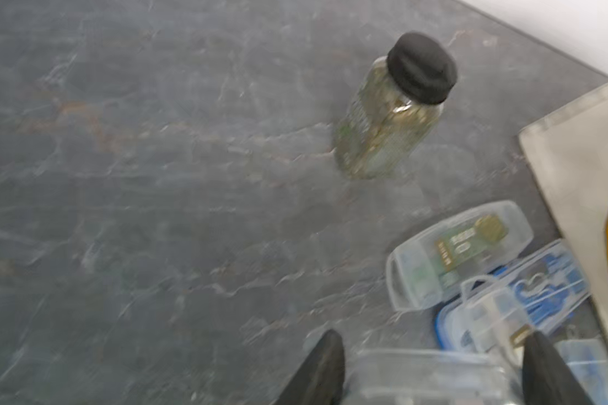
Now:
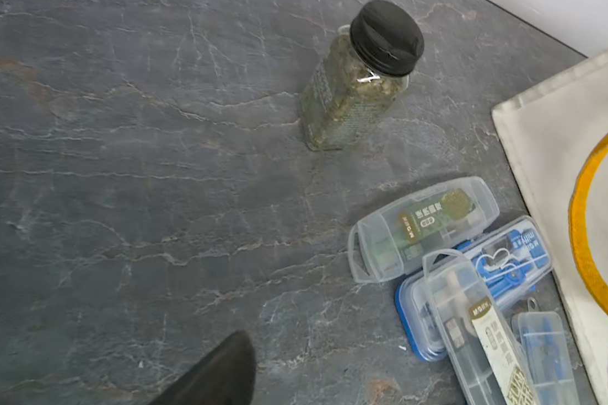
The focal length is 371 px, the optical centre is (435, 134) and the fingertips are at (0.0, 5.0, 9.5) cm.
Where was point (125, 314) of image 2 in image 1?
[179, 346]
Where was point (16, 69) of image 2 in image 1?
[81, 112]
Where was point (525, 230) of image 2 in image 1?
[560, 254]
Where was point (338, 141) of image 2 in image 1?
[374, 169]
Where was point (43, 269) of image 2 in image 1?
[104, 301]
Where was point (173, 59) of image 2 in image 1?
[218, 97]
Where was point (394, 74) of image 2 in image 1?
[430, 102]
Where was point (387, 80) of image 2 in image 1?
[423, 108]
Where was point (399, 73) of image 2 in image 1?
[435, 101]
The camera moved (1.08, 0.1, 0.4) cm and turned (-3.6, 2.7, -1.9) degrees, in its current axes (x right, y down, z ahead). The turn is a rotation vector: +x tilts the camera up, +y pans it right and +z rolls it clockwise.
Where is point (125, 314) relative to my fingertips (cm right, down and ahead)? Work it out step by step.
Same point in image 1: (179, 346)
Lens distortion: small
Corrected for the turn = (179, 346) rotated by (3.6, -2.7, 1.9) degrees = (155, 314)
Parallax in x = 155 − 125 = 30 px
Pixels from centre = 155 − 435 = -280 px
Depth = (focal length × move right − pixels from centre × move ahead) ÷ parallax = (371 × 1.08 − (-280) × 0.4) ÷ 30 = (400.68 − (-112)) ÷ 30 = 512.68 ÷ 30 = 17.1 cm
Right of the camera ≈ -14.3 cm
Down from the camera ≈ 7.8 cm
Offset = (right, down, depth) − fingertips = (-14.3, 7.8, 17.1) − (0.0, 5.0, 9.5) = (-14.3, 2.8, 7.6) cm
Between the fingers? no
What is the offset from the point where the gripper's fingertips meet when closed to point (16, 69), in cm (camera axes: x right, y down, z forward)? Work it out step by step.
Same point in image 1: (81, 112)
Lens distortion: small
Corrected for the turn = (81, 112) rotated by (3.6, -2.7, 1.9) degrees = (45, 74)
Parallax in x = 45 − 16 = 29 px
Pixels from centre = 45 − 435 = -390 px
Depth = (focal length × move right − pixels from centre × move ahead) ÷ parallax = (371 × 1.08 − (-390) × 0.4) ÷ 29 = (400.68 − (-156)) ÷ 29 = 556.68 ÷ 29 = 19.2 cm
Right of the camera ≈ -21.8 cm
Down from the camera ≈ -3.2 cm
Offset = (right, down, depth) − fingertips = (-21.8, -3.2, 19.2) − (0.0, 5.0, 9.5) = (-21.8, -8.2, 9.7) cm
Between the fingers? no
